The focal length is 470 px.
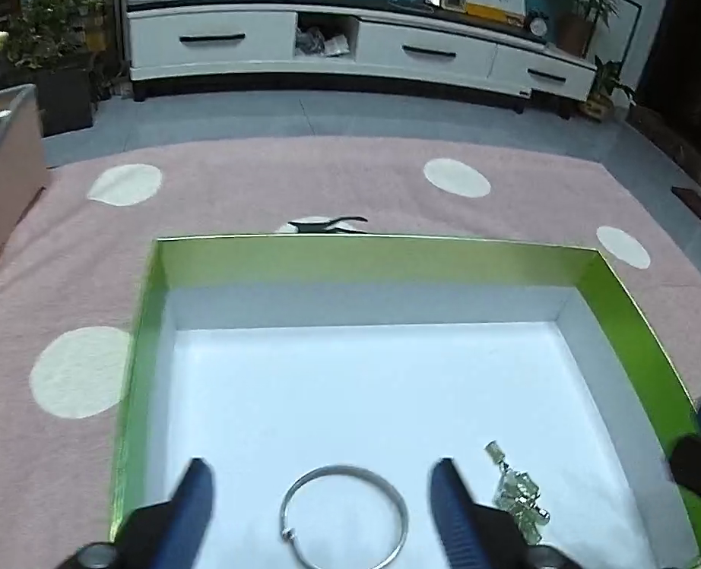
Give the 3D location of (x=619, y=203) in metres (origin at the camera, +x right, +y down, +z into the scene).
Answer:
(0.340, -0.113, 0.518)

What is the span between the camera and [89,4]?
4.308 feet

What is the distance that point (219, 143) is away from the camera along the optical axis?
17.60 inches

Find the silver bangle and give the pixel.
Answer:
(344, 521)

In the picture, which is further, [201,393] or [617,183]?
[617,183]

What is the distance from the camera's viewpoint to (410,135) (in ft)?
5.176

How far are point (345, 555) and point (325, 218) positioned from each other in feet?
0.862

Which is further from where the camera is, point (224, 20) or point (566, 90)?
point (566, 90)

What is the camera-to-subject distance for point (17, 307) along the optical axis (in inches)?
10.52

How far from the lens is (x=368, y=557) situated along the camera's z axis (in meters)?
0.191

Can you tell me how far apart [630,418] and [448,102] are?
1.907 meters

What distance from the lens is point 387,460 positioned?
9.09 inches

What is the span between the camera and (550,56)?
70.99 inches

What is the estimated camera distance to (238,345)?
0.270 meters

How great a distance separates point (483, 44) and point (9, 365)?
1.975 meters

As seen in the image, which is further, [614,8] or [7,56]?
[614,8]

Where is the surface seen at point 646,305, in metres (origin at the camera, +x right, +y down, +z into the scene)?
(0.278, 0.011, 0.375)

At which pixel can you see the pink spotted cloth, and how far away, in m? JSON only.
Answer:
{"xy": [31, 292], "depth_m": 0.279}

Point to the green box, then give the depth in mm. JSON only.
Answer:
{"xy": [635, 314], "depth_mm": 245}

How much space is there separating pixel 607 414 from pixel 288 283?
8.64 inches
